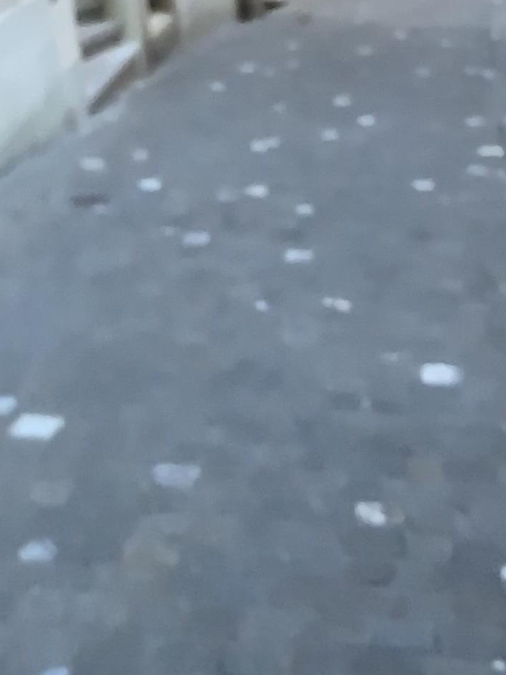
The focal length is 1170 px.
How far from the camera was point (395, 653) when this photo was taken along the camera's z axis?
2043 mm

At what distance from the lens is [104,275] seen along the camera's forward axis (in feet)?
13.1

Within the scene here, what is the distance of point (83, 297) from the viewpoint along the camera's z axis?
3.79m

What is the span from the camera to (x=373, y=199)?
4.71 m

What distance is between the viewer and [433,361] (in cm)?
321

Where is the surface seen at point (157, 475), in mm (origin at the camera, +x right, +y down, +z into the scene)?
(-210, 303, 2634)

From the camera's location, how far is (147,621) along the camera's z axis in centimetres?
212

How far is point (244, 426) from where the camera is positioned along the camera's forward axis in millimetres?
2856

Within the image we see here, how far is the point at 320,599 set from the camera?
86.0 inches

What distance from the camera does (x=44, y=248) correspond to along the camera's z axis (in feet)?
14.1

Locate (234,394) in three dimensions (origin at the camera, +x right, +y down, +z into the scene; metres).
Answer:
(-0.05, 0.14, 3.04)
